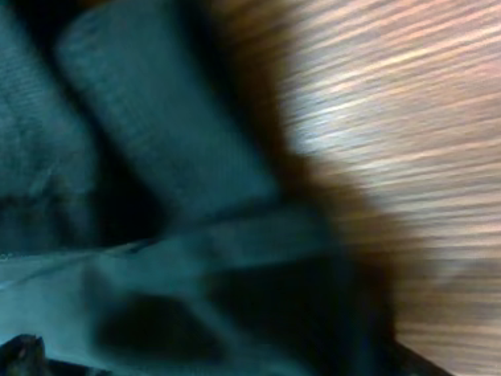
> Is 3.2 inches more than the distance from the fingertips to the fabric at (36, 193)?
Yes
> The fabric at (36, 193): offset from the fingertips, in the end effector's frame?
1.6 inches left, 1.2 inches up, 0.9 inches forward
